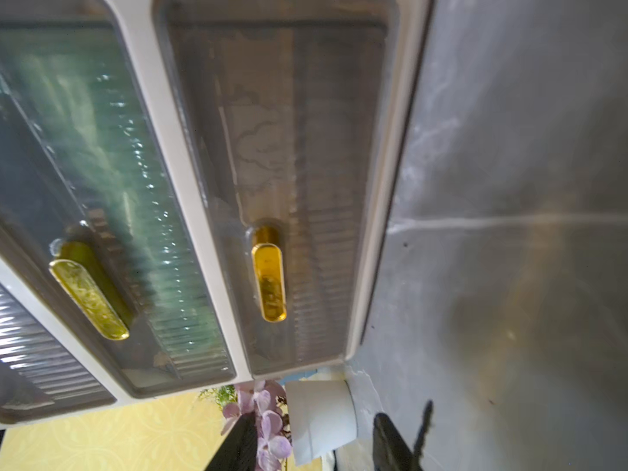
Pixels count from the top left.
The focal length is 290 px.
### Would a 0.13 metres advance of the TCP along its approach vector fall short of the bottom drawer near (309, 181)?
no

